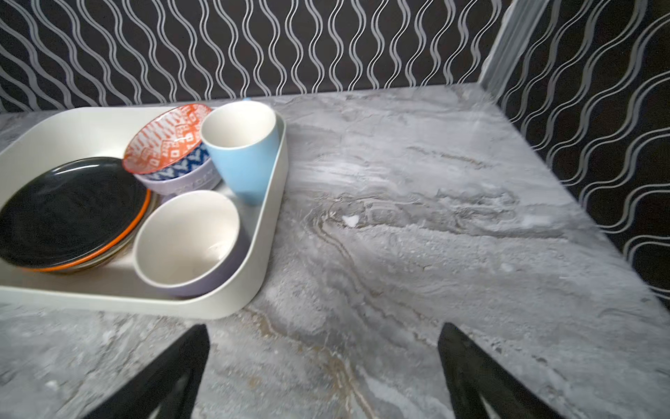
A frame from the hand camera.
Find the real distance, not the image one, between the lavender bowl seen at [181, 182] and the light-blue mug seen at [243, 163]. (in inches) About 3.6 inches.
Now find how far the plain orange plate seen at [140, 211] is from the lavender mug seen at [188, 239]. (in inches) About 4.2 inches.
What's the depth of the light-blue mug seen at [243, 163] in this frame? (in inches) About 9.8 inches.
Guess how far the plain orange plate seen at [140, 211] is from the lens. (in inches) About 11.8 inches.
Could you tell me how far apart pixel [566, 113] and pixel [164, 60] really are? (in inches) About 29.0 inches.
